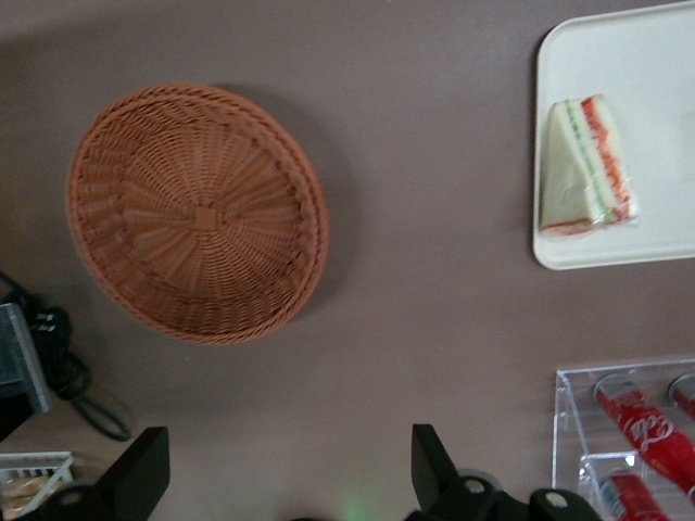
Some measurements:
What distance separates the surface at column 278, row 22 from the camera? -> 44 cm
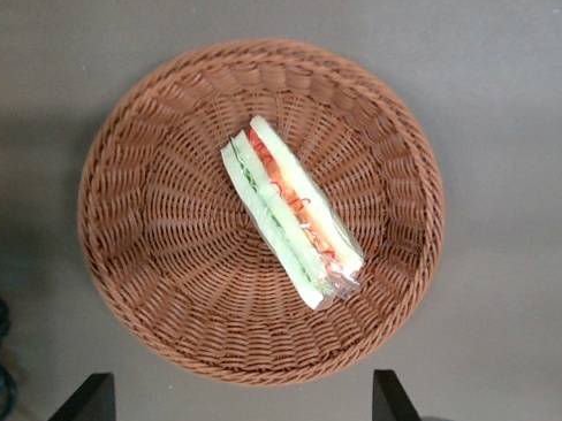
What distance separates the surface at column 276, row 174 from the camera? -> 33 cm
